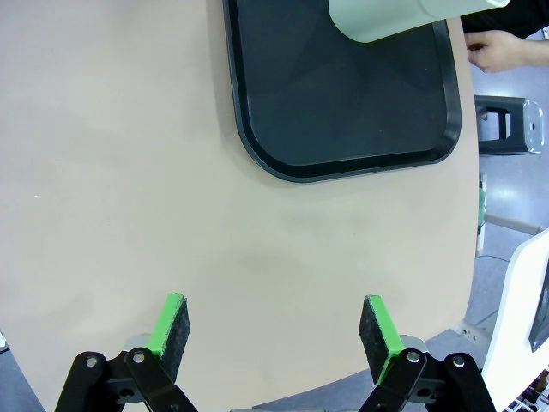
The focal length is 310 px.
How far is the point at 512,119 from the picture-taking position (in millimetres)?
1138

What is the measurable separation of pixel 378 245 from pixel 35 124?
1.199 feet

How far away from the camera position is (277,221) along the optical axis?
289mm

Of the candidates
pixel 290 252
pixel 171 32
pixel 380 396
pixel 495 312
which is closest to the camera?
pixel 380 396

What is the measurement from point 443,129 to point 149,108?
0.319 m

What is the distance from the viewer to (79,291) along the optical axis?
0.796ft

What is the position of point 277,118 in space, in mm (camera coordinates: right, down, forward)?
(2, -84, 264)

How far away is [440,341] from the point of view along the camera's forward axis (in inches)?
68.15

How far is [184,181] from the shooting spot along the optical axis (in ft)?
0.842

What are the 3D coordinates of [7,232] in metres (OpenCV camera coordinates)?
(-0.250, 0.018, 0.210)

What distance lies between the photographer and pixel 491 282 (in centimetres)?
182.3

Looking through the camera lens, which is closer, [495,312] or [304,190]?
[304,190]

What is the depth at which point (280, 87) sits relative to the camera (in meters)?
0.259

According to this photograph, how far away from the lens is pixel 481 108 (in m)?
1.381

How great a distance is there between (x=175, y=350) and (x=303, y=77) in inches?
9.63

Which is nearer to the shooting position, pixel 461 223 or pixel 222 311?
pixel 222 311

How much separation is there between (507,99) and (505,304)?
1.225 meters

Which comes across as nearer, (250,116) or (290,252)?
(250,116)

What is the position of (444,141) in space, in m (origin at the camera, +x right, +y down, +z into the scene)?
(0.202, -0.086, 0.325)

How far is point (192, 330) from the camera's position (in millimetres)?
285

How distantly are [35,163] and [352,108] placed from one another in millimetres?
300

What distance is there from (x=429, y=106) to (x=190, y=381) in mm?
409

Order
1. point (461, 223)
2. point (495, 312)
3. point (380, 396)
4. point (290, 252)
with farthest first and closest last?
point (495, 312)
point (461, 223)
point (290, 252)
point (380, 396)
